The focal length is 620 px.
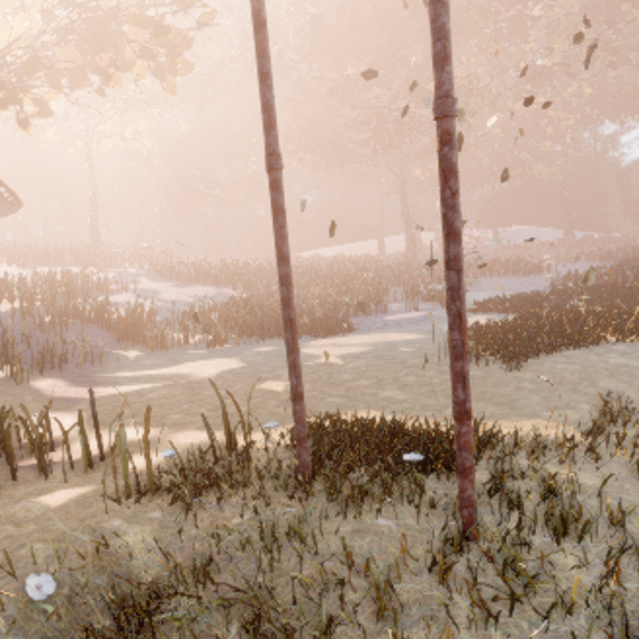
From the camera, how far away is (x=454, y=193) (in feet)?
18.3

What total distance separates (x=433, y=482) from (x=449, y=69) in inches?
167

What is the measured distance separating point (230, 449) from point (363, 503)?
3.25 meters

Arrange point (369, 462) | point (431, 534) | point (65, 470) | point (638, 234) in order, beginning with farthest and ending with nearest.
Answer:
point (638, 234) → point (65, 470) → point (369, 462) → point (431, 534)

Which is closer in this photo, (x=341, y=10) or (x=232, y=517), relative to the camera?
(x=232, y=517)

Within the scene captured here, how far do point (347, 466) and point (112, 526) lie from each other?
9.38 ft

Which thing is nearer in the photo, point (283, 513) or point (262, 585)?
point (262, 585)

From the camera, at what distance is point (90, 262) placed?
41520 millimetres

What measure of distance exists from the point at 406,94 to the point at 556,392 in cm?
3935

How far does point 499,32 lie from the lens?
178 feet

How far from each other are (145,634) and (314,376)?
9.64 m

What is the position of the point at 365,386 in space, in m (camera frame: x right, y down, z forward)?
(0.87, 1.46, 13.15)

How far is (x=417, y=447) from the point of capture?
7360mm

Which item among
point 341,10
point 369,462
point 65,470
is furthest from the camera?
point 341,10

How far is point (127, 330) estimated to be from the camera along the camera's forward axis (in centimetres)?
2160

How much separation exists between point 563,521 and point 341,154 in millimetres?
47895

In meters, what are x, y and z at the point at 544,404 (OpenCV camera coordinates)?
(3.77, 1.53, 11.30)

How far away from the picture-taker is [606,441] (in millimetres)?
8609

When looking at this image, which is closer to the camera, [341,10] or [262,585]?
[262,585]

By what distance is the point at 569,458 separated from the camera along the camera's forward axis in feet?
27.0

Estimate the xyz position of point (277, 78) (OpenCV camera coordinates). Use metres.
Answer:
(-4.37, -21.96, 60.32)

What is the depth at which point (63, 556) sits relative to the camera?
5.91 metres

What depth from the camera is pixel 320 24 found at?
1902 inches
